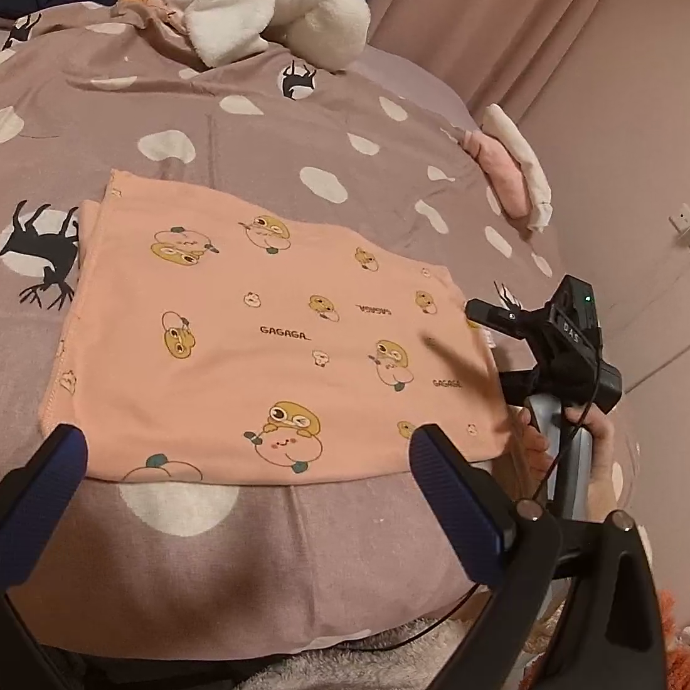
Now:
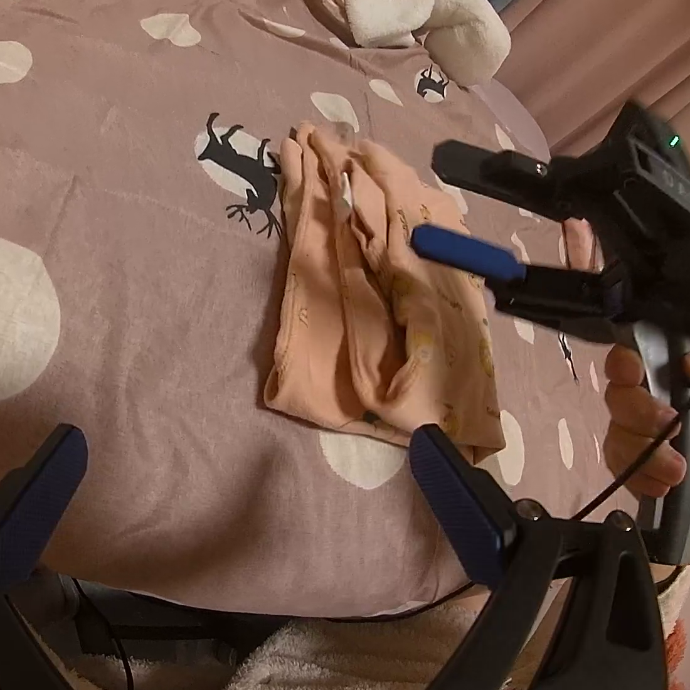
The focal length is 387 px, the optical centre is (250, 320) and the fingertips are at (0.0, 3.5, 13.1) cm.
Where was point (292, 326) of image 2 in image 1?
[52, 393]
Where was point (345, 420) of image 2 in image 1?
[128, 471]
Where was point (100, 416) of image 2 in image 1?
out of view
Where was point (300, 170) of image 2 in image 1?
[91, 230]
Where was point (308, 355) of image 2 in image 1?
[77, 417]
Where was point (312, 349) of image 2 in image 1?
[81, 409]
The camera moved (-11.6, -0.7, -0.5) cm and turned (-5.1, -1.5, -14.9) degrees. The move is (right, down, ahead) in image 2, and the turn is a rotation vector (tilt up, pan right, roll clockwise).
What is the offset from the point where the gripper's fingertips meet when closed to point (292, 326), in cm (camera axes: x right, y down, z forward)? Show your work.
In image 1: (52, 393)
Lens distortion: too large to triangulate
Estimated depth: about 18.5 cm
Right of the camera = (x - centre x) * depth / focal length = (292 - 250) * 18.5 / 387 = 2.0 cm
Down from the camera = (y - centre y) * depth / focal length = (326 - 320) * 18.5 / 387 = 0.3 cm
From the fingertips = (right, down, depth) - fingertips = (2.0, 0.3, 18.5) - (0.0, 3.5, 13.1) = (2.0, -3.2, 5.4) cm
Between the fingers? no
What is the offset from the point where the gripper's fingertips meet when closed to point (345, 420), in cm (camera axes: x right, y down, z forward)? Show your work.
In image 1: (128, 471)
Lens distortion: too large to triangulate
Estimated depth: about 18.6 cm
Right of the camera: about 4.8 cm
Down from the camera: about 5.1 cm
From the fingertips = (right, down, depth) - fingertips = (4.8, 5.1, 18.6) - (0.0, 3.5, 13.1) = (4.8, 1.6, 5.5) cm
Between the fingers? no
